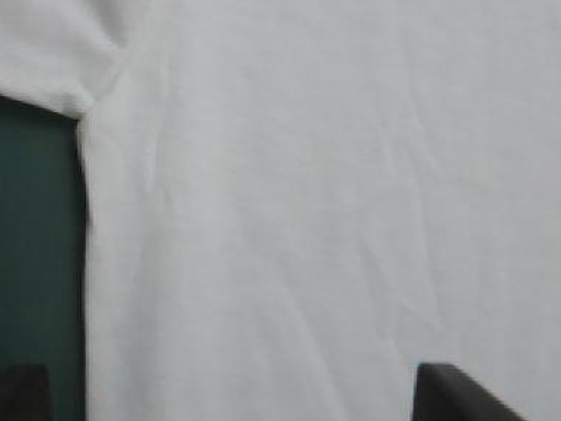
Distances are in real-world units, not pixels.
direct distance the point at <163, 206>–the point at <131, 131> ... 2.8 cm
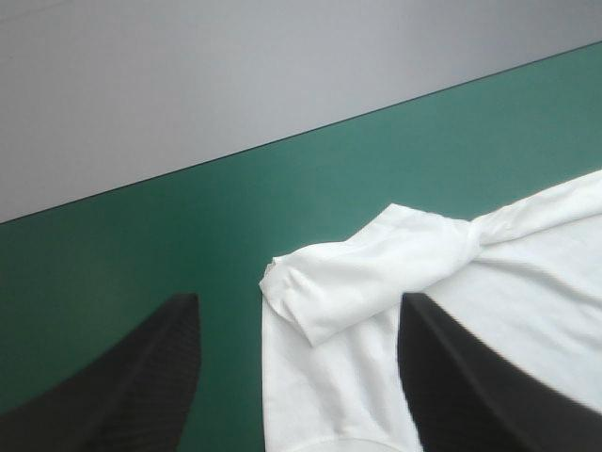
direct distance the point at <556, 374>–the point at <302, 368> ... 21.4 cm
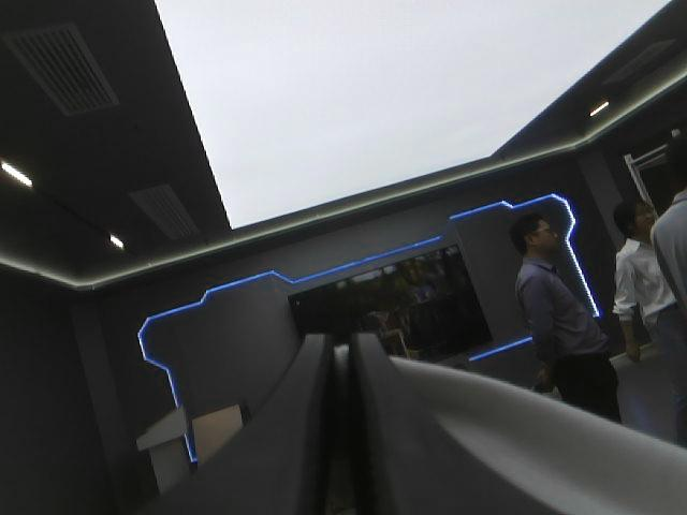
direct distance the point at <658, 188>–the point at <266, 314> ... 274.2 cm
